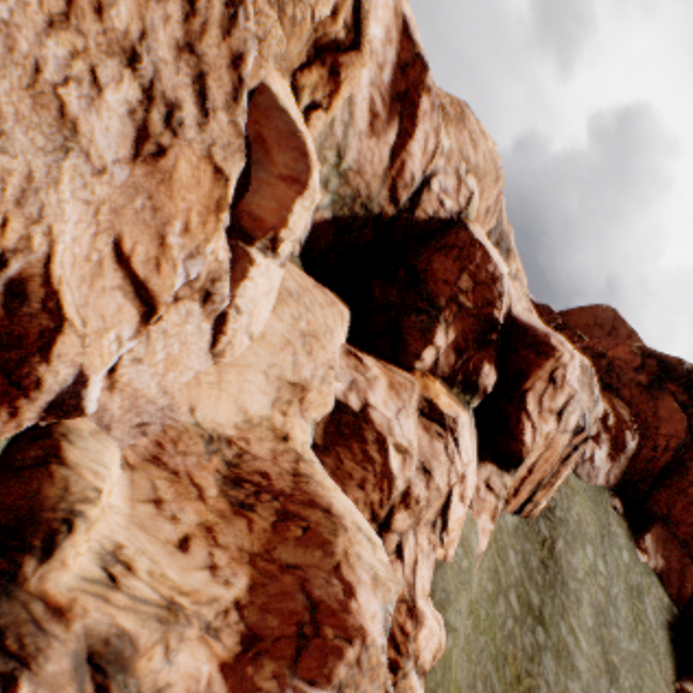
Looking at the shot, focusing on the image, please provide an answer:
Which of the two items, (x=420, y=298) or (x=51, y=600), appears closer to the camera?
(x=51, y=600)

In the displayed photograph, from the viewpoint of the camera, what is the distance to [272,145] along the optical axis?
12.7 metres

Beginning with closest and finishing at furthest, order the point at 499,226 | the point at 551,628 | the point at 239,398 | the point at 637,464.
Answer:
the point at 239,398 < the point at 551,628 < the point at 499,226 < the point at 637,464

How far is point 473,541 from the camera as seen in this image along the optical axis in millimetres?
21000

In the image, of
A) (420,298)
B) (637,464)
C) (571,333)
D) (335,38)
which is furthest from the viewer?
(571,333)

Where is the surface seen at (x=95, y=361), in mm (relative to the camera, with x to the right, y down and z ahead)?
(-2465, 231, 7658)

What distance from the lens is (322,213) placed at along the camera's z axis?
20.3 meters

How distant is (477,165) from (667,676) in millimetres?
29055

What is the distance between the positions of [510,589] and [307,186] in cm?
1653

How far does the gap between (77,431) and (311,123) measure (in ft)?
34.6

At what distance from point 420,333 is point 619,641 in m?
20.5

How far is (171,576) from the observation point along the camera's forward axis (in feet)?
32.1

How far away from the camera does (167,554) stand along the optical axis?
33.0ft

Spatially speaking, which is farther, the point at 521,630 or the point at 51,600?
the point at 521,630

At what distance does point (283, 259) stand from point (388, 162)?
340 inches

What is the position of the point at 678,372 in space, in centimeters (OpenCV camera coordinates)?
(2233, 165, 4457)

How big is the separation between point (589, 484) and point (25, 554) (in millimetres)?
33096

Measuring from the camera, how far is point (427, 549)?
58.2 feet

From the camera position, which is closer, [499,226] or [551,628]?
[551,628]

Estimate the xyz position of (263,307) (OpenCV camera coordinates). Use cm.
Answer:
(-143, -62, 1378)

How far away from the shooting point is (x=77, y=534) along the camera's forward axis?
875cm

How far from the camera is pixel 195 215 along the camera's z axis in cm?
825

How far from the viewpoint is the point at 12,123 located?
259 inches
